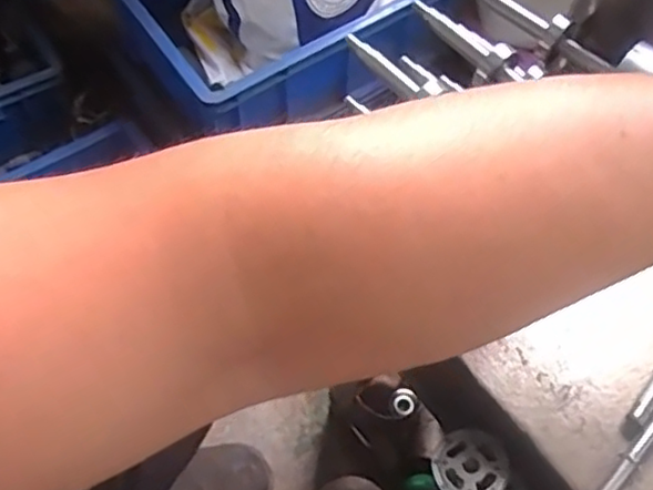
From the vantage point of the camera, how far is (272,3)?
2.831 ft

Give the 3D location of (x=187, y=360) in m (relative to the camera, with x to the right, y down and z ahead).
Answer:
(-0.040, 0.033, 0.212)

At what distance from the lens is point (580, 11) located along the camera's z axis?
0.440 m

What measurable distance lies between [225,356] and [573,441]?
1.058 feet

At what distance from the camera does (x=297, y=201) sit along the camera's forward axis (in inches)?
7.76

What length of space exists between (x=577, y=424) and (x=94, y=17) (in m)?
0.800

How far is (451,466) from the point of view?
1.620ft

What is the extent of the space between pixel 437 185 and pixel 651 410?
1.073 ft

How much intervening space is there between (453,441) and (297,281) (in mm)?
339

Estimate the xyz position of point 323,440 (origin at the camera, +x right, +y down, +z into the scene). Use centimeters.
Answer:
(-0.3, 24.0, 89.4)

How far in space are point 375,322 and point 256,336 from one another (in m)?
0.037

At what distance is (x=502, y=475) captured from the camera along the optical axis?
0.488 meters

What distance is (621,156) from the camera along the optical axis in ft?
0.747

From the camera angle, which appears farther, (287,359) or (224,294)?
(287,359)

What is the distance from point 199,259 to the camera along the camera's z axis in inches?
7.83

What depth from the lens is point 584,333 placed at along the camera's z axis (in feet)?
1.619

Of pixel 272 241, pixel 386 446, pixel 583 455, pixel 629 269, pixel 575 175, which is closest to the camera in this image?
pixel 272 241

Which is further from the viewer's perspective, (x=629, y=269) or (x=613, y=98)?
(x=629, y=269)

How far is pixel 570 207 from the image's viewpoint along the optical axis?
0.221m

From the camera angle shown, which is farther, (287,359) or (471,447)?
(471,447)

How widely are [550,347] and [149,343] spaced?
35.3 cm

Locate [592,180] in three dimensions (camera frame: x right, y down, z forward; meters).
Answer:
(0.085, -0.021, 0.224)

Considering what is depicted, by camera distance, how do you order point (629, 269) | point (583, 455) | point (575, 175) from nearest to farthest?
point (575, 175)
point (629, 269)
point (583, 455)
